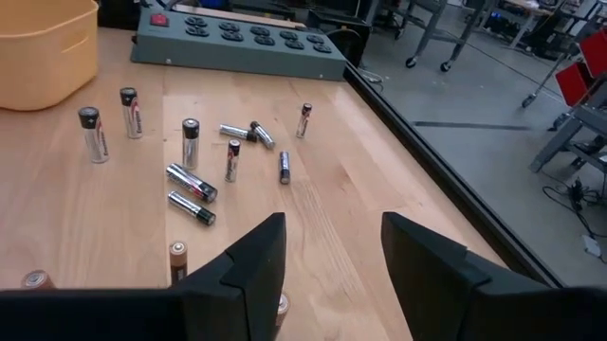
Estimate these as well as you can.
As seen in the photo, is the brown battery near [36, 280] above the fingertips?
no
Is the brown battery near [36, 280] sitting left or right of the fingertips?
left
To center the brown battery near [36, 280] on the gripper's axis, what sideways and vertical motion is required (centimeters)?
14.2 to the left and 4.7 down
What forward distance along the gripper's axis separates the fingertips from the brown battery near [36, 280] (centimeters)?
2.5
